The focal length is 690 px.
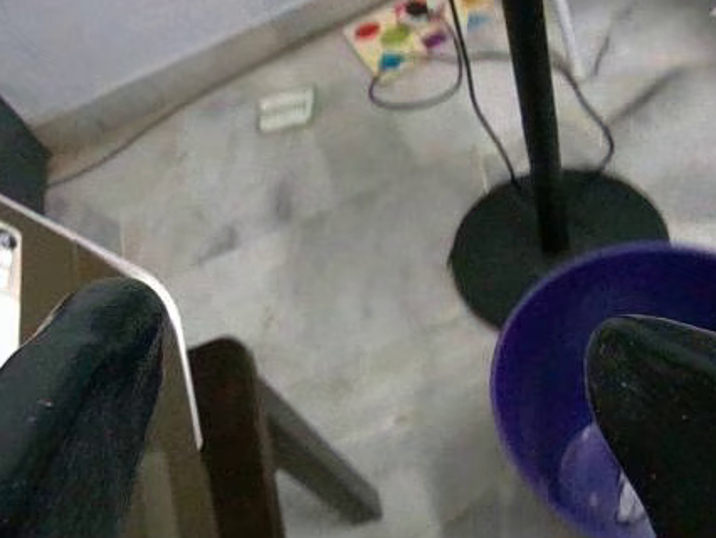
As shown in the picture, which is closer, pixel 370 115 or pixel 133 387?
pixel 133 387

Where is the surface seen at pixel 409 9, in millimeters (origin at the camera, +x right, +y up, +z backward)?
(96, 488, -1302)

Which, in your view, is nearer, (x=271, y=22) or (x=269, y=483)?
(x=269, y=483)

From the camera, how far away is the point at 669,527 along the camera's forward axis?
8.3 centimetres

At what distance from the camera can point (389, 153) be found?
1.125m

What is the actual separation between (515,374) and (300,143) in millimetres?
695

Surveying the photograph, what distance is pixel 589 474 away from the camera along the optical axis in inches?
30.44

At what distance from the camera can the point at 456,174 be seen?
41.95 inches

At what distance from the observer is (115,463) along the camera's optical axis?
0.262ft

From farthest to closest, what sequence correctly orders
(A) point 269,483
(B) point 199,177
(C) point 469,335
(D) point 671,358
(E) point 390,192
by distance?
(B) point 199,177 > (E) point 390,192 > (C) point 469,335 > (A) point 269,483 > (D) point 671,358

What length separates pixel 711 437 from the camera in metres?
0.074

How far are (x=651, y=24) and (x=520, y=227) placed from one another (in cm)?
44.8

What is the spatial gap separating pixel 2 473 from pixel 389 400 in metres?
0.863

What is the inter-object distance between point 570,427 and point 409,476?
0.205m

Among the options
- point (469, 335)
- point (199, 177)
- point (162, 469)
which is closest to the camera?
point (162, 469)

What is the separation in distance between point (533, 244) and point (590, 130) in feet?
0.769

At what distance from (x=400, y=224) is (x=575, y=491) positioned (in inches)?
18.02

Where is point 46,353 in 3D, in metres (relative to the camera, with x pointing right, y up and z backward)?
(-0.032, -0.009, -0.070)

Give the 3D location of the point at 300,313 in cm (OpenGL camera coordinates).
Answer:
(-8.6, -6.7, -101.0)

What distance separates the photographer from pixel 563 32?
3.499 feet

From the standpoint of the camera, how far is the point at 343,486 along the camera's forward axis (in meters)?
0.724

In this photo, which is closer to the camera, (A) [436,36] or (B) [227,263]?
(B) [227,263]

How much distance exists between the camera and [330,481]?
2.312 feet
